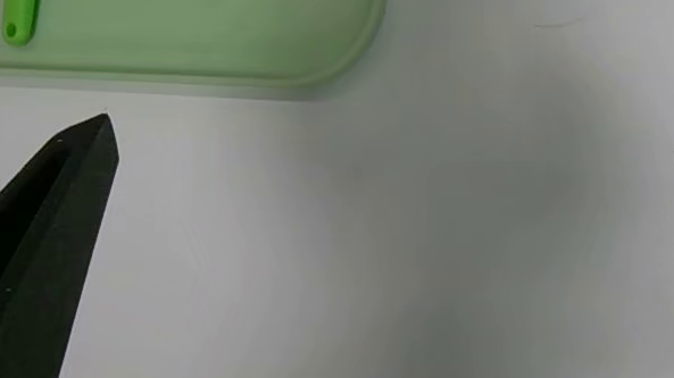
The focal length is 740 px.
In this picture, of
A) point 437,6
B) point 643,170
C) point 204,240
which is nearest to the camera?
point 643,170

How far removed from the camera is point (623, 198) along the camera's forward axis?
0.245 meters

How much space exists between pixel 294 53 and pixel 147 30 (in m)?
0.070

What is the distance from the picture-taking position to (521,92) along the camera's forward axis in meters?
0.260

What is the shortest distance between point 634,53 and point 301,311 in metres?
0.149

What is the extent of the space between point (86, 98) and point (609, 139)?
216 mm

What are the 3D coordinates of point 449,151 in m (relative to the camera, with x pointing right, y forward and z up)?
(0.040, 0.266, 0.013)

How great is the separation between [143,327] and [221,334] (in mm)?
36

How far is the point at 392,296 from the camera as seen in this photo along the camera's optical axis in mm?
268

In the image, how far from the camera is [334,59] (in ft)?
0.931

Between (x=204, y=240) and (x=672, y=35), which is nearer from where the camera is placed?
(x=672, y=35)

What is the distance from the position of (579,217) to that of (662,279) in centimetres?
3.2

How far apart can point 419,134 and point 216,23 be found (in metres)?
0.099

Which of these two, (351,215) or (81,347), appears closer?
(351,215)

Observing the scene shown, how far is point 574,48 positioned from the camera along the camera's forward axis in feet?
0.838

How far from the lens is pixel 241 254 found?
29.1cm

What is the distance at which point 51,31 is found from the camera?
13.04 inches

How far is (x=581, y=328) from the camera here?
0.245 meters

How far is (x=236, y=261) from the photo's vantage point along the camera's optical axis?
11.46 inches

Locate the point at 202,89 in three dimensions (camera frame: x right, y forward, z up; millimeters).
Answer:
(-55, 304, 41)

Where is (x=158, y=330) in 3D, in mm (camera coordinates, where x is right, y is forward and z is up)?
(-72, 301, -58)

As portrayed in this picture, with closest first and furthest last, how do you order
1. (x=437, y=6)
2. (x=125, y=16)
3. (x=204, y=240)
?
(x=437, y=6) → (x=204, y=240) → (x=125, y=16)

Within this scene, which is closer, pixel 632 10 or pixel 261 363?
pixel 632 10
